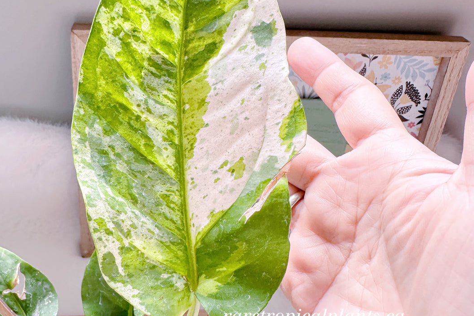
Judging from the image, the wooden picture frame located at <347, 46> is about 28 centimeters long.
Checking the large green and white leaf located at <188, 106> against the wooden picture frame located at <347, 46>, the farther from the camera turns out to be the wooden picture frame.
